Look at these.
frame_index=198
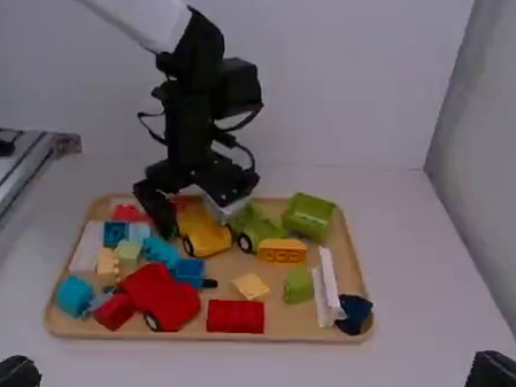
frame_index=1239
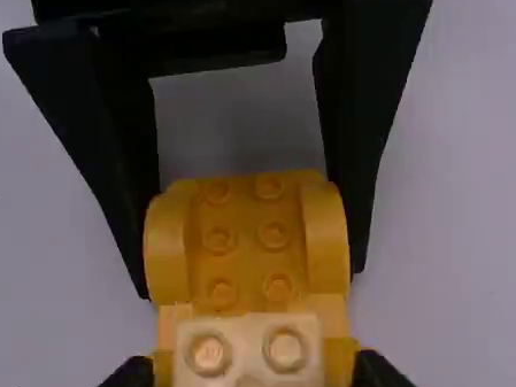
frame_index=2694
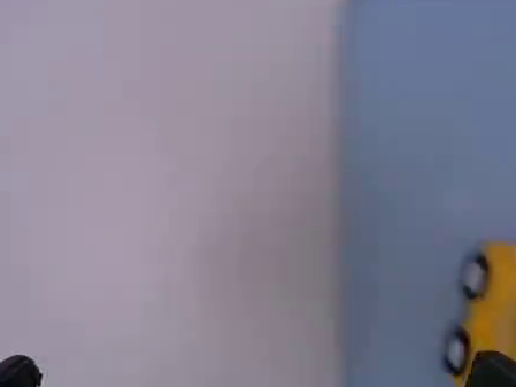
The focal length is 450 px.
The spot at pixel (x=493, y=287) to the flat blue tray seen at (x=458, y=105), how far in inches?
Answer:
4.7 inches
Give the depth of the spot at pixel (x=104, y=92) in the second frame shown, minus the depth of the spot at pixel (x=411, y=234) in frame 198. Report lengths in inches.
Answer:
-22.2 inches
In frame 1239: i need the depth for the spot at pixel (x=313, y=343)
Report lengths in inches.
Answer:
3.8 inches
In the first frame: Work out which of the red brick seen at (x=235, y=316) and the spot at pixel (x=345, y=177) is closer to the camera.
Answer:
The red brick seen at (x=235, y=316)
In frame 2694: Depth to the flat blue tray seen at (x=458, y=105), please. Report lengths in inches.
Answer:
12.0 inches
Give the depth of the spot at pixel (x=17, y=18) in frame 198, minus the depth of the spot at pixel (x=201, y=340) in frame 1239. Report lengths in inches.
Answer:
23.3 inches
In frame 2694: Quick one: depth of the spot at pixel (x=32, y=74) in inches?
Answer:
11.6 inches
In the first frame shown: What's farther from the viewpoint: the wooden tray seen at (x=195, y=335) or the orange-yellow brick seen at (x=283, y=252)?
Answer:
The orange-yellow brick
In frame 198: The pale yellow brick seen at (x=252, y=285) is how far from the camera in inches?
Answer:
21.3 inches
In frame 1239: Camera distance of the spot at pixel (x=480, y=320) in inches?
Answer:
5.4 inches
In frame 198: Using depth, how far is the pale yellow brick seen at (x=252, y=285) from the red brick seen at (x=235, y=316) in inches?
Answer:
2.1 inches
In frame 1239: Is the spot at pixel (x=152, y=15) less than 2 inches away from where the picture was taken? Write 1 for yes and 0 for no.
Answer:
0
